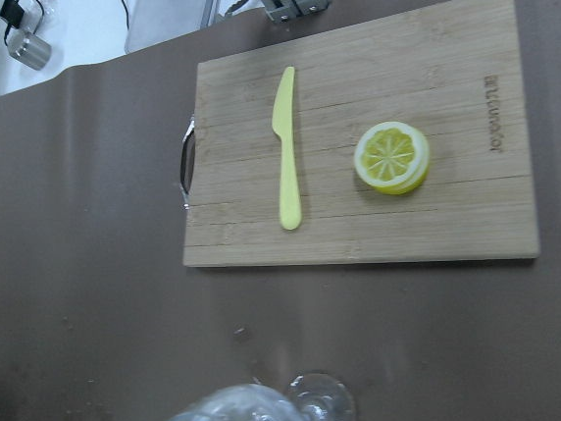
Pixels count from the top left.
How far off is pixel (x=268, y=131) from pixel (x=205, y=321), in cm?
Around 20.9 centimeters, point to point.

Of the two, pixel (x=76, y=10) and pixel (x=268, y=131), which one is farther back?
Pixel (x=76, y=10), I'd say.

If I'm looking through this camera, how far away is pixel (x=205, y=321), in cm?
I'd estimate 47.3 centimeters.

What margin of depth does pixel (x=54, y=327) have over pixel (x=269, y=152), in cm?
Estimated 9.2 centimeters.

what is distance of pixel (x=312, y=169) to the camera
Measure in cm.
Maybe 44.2 centimeters.

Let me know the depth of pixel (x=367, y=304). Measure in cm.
Around 41.0 centimeters.

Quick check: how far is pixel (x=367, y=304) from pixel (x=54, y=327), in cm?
It comes to 39.3 centimeters.

